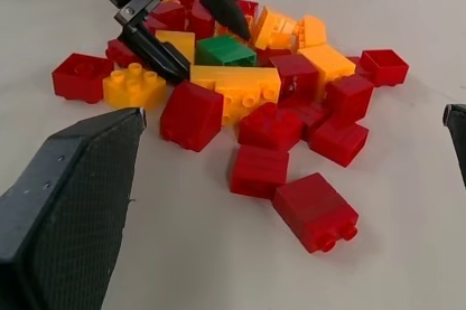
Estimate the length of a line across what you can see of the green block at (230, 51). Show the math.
Real size ~ 4.4 cm
Opposite edges: (196, 50), (253, 52)
Size in pixels = sqrt((253 - 196)**2 + (52 - 50)**2) = 57 px
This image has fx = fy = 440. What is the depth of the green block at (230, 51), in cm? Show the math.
Distance from the camera = focal length * real size / size in pixels = 440 * 4.4 / 57 = 34.0 cm
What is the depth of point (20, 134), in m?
0.275
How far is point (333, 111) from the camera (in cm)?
32.5
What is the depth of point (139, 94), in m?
0.300
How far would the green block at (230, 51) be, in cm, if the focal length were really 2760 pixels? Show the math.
Distance from the camera = focal length * real size / size in pixels = 2760 * 4.4 / 57 = 213.1 cm
